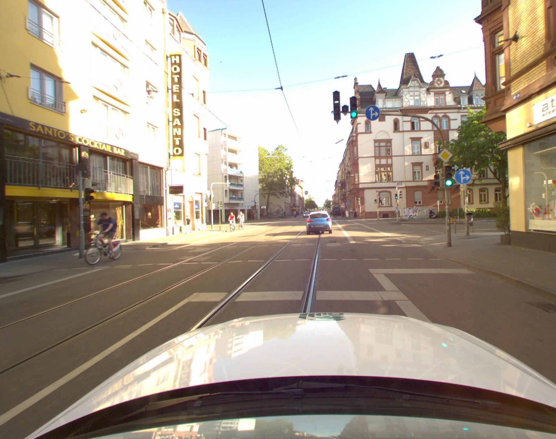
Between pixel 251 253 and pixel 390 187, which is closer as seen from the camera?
pixel 251 253

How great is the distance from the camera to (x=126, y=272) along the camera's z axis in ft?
28.0

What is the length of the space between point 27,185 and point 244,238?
945 centimetres

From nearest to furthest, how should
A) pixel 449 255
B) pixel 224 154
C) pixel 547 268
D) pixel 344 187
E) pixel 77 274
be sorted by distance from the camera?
pixel 547 268 → pixel 449 255 → pixel 77 274 → pixel 224 154 → pixel 344 187

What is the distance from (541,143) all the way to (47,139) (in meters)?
18.7

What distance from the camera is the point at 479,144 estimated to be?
27.4m

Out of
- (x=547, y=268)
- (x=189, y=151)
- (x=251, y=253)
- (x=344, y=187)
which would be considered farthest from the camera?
(x=344, y=187)

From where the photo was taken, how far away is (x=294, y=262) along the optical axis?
846 centimetres

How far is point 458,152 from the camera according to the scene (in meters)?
29.2

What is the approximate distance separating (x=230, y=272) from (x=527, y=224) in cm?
901

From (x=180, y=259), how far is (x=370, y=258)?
6.62 metres

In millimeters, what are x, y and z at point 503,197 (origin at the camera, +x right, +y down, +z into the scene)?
(8100, -749, 8747)

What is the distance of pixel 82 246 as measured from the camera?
14.5 m

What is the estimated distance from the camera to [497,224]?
343 inches

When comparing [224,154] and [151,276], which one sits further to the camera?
[224,154]

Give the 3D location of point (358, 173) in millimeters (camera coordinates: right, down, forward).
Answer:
(13426, -7471, 43308)

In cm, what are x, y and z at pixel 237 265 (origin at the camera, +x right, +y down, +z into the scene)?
(-112, 133, 851)

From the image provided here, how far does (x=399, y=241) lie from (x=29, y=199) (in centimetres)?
1685

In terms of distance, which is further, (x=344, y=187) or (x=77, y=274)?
(x=344, y=187)

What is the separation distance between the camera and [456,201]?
39.1 m

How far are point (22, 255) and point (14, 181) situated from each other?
2.81 meters

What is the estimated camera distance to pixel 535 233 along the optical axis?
7142 mm

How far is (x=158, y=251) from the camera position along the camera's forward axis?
1350 cm
